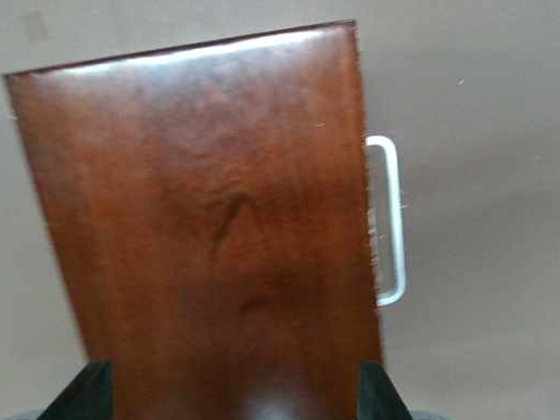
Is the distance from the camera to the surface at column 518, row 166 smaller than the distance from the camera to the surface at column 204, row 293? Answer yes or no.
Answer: no
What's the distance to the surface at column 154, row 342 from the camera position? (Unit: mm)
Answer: around 350 millimetres
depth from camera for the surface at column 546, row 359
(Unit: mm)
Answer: around 633 millimetres
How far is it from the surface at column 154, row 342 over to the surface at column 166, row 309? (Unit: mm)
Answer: around 33 millimetres
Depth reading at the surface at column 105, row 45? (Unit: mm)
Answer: around 484 millimetres
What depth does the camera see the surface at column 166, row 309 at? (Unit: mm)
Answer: around 344 millimetres
